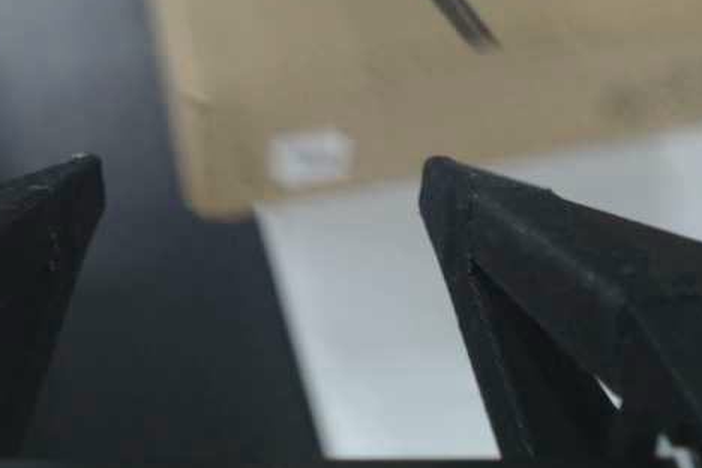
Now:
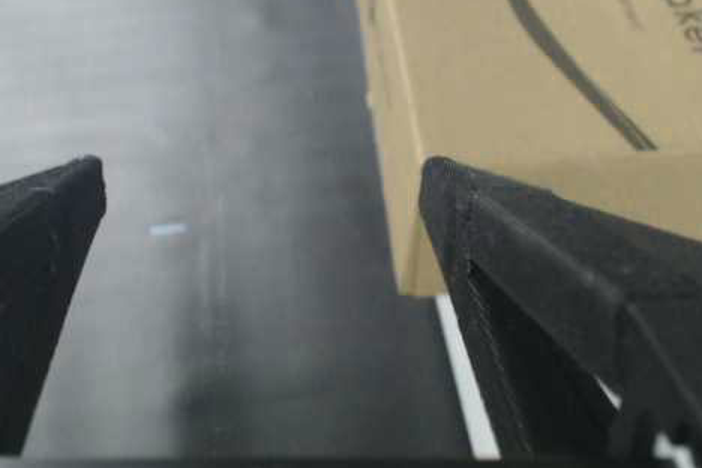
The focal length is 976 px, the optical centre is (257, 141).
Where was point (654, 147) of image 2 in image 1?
[490, 35]
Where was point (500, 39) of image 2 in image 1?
out of view
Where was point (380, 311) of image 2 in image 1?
[179, 184]
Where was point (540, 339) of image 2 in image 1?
on the gripper
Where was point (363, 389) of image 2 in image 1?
[167, 288]
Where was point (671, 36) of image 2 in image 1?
out of view
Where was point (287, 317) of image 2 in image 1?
hidden
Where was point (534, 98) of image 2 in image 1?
out of view
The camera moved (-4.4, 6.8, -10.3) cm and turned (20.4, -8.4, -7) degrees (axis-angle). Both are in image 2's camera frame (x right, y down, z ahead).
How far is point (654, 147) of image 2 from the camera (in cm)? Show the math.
Same point in image 1: (490, 35)
Lens distortion: small
Corrected for the turn = (490, 35) rotated by (-20.4, 8.4, 7) degrees = (649, 433)
Shift in y = 433 - 147 = 286 px
Pixels from centre = 433 - 141 = 292 px
Depth = (focal length × move down - pixels from centre × move ahead) / shift = (976 × 6.8 - 292 × (-10.3)) / 286 = (6636.8 - (-3007.6)) / 286 = 9644.4 / 286 = 33.7 cm
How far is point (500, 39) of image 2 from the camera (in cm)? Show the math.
Same point in image 1: out of view, so can't triangulate
Depth by eye ≈ 38.6 cm
